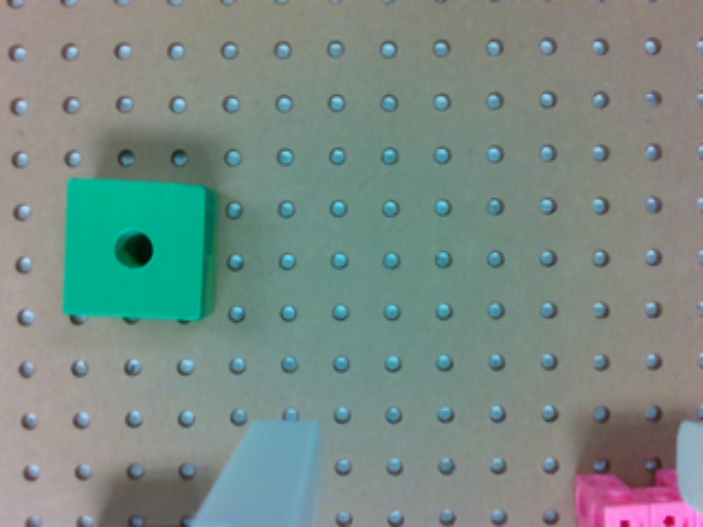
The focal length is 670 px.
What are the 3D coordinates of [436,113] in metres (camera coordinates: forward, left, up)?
(0.325, -0.040, 0.072)

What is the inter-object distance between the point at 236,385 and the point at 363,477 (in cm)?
7.7

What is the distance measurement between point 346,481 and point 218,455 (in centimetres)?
6.4

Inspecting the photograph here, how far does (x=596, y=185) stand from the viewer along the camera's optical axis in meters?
0.327

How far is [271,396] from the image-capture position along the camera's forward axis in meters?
0.331

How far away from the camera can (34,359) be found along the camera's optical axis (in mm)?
328

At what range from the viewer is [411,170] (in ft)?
1.071

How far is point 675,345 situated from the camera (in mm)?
331

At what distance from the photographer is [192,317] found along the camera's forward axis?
0.969 ft

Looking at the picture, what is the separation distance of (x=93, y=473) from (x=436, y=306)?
0.608ft

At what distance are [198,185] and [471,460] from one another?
185 millimetres

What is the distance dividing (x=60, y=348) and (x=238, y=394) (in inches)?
3.47

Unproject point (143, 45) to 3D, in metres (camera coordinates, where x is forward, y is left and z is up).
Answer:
(0.323, 0.100, 0.103)

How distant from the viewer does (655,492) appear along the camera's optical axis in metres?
0.306

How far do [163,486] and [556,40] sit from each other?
0.942 ft

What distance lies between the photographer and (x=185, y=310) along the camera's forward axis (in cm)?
29.5

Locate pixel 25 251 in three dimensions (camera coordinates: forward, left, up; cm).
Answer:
(32.6, 15.7, 0.5)

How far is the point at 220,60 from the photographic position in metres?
0.324
